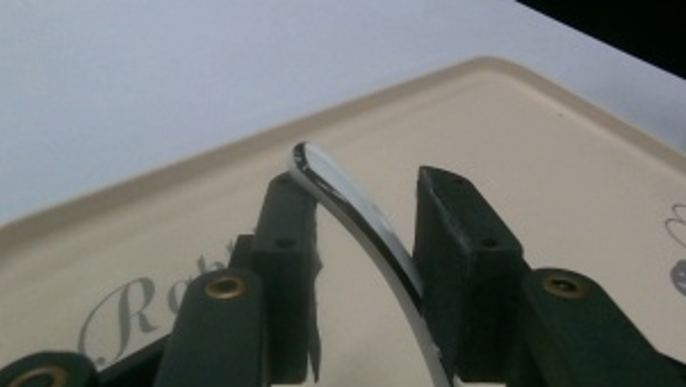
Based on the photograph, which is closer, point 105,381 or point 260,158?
point 105,381

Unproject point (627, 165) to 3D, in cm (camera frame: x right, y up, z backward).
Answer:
(18.3, 1.9, -32.6)

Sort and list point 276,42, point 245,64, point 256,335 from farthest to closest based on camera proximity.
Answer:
point 276,42 → point 245,64 → point 256,335

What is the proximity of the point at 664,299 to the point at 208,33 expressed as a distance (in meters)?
0.290

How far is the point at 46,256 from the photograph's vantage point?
0.162 meters

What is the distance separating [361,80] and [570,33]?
31.7cm

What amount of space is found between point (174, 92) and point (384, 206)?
4.93 inches

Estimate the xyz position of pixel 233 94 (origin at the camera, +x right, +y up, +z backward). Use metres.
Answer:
(-0.060, 0.055, -0.268)

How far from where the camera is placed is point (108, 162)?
8.05 inches

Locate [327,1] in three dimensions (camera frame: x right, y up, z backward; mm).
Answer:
(-14, 161, -408)

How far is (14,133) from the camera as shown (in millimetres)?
203

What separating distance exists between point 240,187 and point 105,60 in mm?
120

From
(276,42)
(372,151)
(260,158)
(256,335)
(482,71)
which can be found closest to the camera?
(256,335)

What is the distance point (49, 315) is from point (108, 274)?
22 mm

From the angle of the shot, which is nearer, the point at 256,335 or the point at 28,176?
the point at 256,335

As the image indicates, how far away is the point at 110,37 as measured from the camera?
0.277 metres

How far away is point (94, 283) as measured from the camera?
0.160m

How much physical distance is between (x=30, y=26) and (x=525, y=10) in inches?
18.81

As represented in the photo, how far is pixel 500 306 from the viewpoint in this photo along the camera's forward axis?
0.079 meters

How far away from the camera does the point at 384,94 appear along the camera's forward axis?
292mm

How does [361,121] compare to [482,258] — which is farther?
[361,121]

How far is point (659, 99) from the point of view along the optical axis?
1.445 feet

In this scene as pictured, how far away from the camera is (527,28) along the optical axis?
0.493m
